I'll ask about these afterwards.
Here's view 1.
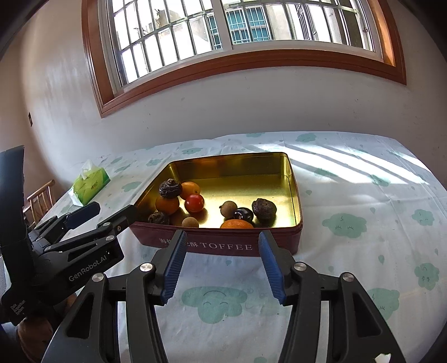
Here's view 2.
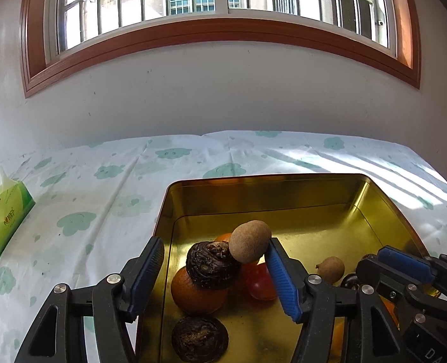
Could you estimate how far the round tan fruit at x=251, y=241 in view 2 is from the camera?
10.2 centimeters.
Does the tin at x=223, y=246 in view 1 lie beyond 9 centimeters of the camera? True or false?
True.
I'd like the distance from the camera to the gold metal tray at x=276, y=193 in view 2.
20.6 centimeters.
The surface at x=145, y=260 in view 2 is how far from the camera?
8.6 centimeters.
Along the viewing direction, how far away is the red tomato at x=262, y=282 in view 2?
12.6 centimeters.
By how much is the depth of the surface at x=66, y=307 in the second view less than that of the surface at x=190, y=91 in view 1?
55.3 centimeters.
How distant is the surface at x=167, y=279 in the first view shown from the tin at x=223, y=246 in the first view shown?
12.3 centimeters.
